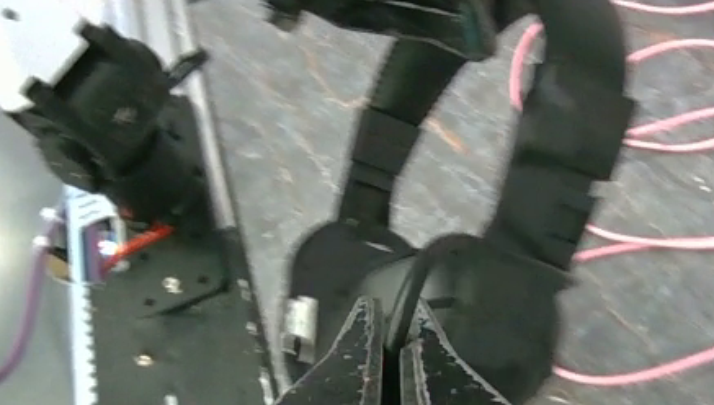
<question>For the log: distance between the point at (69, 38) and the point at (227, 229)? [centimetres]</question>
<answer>Approx. 16.5 centimetres.</answer>
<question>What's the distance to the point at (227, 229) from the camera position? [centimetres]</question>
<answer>Approx. 51.5 centimetres.</answer>
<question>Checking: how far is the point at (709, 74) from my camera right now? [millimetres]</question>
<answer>Approx. 472 millimetres.</answer>
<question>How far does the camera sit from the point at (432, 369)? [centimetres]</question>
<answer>Approx. 10.0 centimetres.</answer>
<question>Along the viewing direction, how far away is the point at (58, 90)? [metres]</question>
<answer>Approx. 0.419 metres.</answer>
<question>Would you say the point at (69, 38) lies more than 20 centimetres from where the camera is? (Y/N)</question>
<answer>Y.</answer>
